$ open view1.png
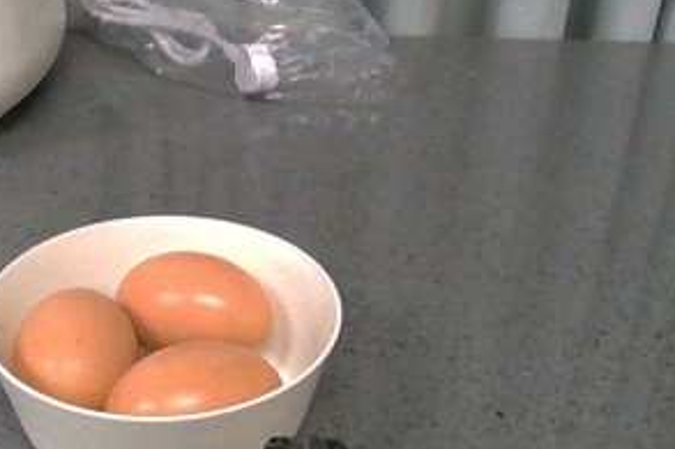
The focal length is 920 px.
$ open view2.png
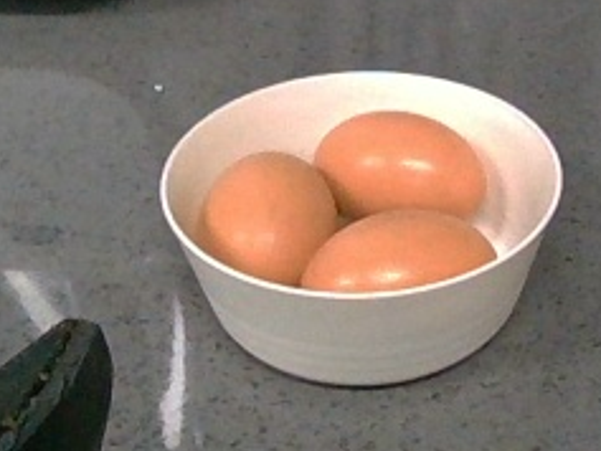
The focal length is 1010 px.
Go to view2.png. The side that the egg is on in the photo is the right.
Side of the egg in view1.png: left.
